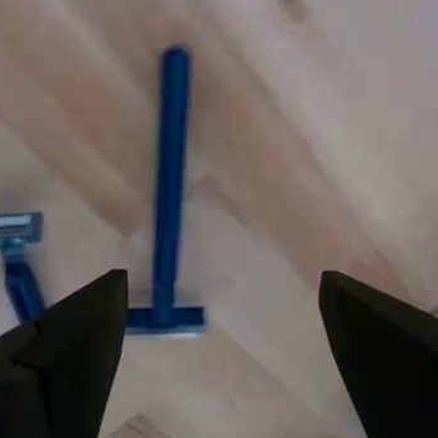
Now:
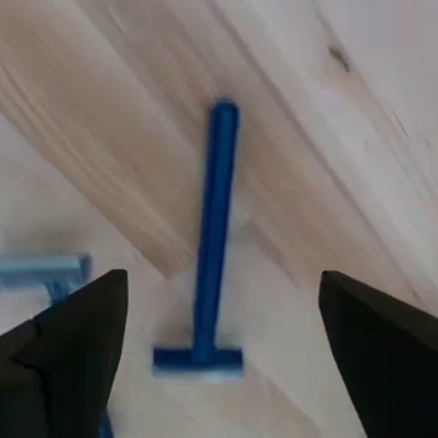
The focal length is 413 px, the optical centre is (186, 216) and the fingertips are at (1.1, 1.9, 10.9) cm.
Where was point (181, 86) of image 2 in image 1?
[129, 32]
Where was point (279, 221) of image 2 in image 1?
[236, 173]
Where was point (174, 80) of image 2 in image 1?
[123, 25]
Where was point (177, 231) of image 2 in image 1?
[132, 187]
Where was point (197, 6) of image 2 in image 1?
out of view
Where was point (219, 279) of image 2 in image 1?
[176, 237]
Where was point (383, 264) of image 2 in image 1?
[341, 219]
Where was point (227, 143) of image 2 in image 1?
[180, 93]
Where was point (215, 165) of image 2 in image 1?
[168, 118]
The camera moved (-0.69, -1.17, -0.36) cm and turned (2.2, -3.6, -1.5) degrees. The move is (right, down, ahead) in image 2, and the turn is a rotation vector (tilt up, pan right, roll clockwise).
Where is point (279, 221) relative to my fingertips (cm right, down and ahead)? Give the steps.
In image 1: (236, 173)
Lens distortion: small
With the camera's turn undone = (236, 173) rotated by (-2.2, 3.6, 1.5) degrees = (263, 190)
Shift in y = 190 - 221 = -31 px
Pixels from centre = 190 - 216 = -26 px
Depth = (focal length × move down - pixels from centre × move ahead) / shift = (413 × (-1.17) - (-26) × (-0.36)) / (-31) = (-483.21 - 9.36) / (-31) = -492.57 / (-31) = 15.9 cm
Right of the camera = (x - centre x) × depth / focal length = (279 - 186) × 15.9 / 413 = 3.6 cm
Down from the camera = (y - centre y) × depth / focal length = (221 - 216) × 15.9 / 413 = 0.2 cm
Offset = (right, down, depth) - fingertips = (3.6, 0.2, 15.9) - (1.1, 1.9, 10.9) = (2.5, -1.7, 5.0) cm
Would the fingertips close on that exact spot? no
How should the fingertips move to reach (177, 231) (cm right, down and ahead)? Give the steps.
In image 1: (132, 187)
Lens distortion: small
With the camera's turn undone = (132, 187) rotated by (-2.2, 3.6, 1.5) degrees = (159, 202)
Shift in y = 202 - 231 = -29 px
Pixels from centre = 202 - 216 = -14 px
Depth = (focal length × move down - pixels from centre × move ahead) / shift = (413 × (-1.17) - (-14) × (-0.36)) / (-29) = (-483.21 - 5.04) / (-29) = -488.25 / (-29) = 16.8 cm
Right of the camera = (x - centre x) × depth / focal length = (177 - 186) × 16.8 / 413 = -0.4 cm
Down from the camera = (y - centre y) × depth / focal length = (231 - 216) × 16.8 / 413 = 0.6 cm
Offset = (right, down, depth) - fingertips = (-0.4, 0.6, 16.8) - (1.1, 1.9, 10.9) = (-1.5, -1.3, 5.9) cm
Would the fingertips close on that exact spot? no
